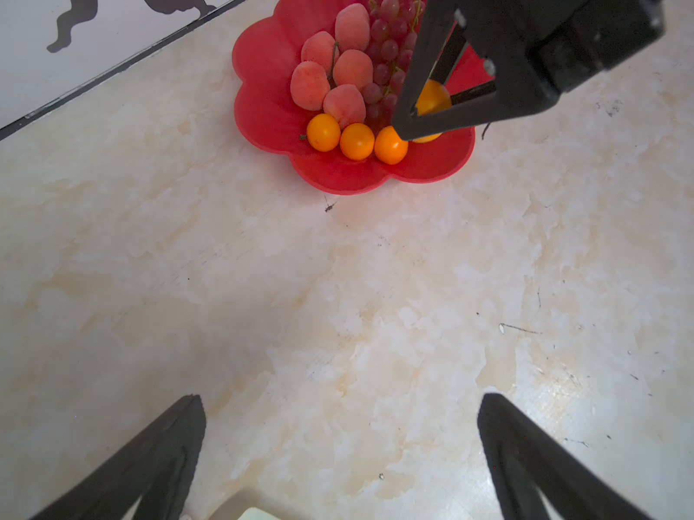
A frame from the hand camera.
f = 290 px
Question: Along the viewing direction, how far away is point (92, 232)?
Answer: ~26.8 centimetres

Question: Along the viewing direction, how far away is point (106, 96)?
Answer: ~31.6 centimetres

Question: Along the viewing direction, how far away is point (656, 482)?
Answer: ~22.2 centimetres

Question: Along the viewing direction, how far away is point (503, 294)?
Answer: ~25.9 centimetres

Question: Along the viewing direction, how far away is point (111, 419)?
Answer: ~22.5 centimetres

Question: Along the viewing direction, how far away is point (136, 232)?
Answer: ~26.9 centimetres

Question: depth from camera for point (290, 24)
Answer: ~29.7 centimetres

